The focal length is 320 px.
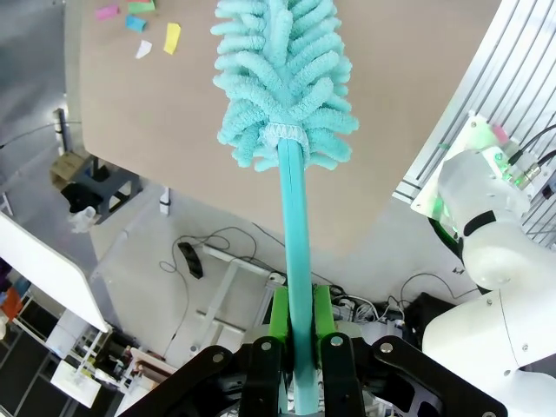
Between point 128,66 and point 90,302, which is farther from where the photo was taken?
point 90,302

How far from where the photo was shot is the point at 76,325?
401.9cm

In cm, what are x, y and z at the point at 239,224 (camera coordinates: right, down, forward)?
(-25.4, 6.5, 187.9)

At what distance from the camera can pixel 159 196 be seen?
188.2 centimetres

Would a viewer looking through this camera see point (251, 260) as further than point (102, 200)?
Yes

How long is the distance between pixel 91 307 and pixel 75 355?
12.991ft

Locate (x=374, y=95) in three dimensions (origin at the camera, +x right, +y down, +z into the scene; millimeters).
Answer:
(123, -157, 385)

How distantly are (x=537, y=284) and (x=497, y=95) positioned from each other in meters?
0.35

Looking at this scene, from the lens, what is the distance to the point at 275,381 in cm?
8.5

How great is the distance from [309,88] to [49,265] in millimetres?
1438

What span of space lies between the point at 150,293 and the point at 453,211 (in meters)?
2.97

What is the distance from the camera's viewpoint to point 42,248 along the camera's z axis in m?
1.01

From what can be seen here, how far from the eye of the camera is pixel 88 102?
0.50 metres

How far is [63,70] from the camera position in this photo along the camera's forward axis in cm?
144.4

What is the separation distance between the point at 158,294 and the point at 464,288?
261.1 cm

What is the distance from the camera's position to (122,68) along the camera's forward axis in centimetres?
44.1

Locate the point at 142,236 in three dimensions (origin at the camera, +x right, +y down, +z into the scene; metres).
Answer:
(-1.077, 0.177, 2.270)

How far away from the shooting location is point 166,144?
52.2 centimetres

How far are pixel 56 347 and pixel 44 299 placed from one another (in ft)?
5.11

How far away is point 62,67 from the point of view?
4.674ft

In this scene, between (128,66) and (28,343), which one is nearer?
(128,66)

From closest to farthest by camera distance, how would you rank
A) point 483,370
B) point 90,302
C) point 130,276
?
1. point 483,370
2. point 90,302
3. point 130,276

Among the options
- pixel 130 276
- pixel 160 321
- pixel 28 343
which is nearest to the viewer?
pixel 130 276
